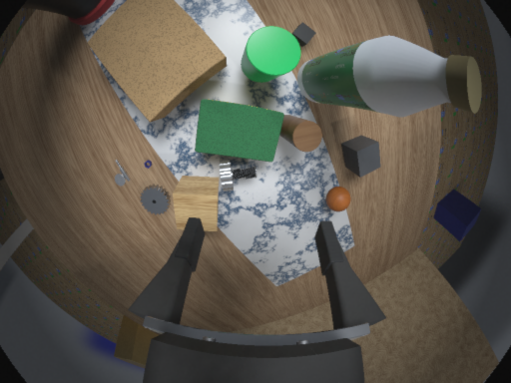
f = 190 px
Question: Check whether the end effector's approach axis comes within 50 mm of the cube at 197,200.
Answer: No.

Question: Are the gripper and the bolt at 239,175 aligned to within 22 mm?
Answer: No.

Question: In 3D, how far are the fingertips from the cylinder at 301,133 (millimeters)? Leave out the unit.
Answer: 99

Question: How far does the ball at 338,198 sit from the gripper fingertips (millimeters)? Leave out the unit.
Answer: 174

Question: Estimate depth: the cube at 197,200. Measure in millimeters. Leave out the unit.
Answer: 201

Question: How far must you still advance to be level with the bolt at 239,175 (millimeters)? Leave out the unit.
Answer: 104

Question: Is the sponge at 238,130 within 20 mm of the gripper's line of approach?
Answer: No.

